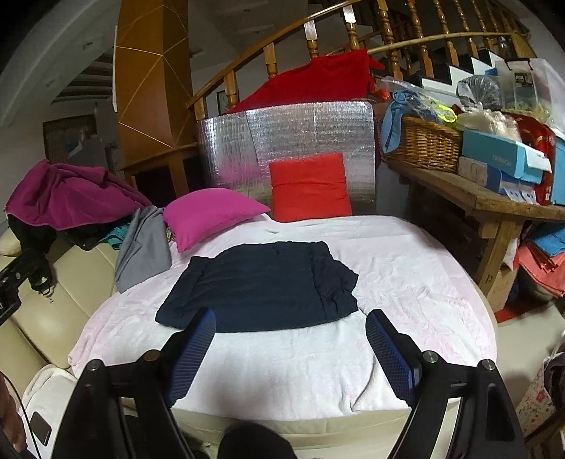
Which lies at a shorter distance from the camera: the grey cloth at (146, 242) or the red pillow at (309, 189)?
the grey cloth
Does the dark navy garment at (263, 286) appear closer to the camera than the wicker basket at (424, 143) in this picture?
yes
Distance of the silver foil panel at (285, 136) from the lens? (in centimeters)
about 116.6 cm
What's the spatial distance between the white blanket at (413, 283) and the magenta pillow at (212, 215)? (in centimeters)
about 72.0 cm
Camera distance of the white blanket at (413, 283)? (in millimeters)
about 531 mm
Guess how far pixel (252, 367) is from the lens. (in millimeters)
about 387 mm
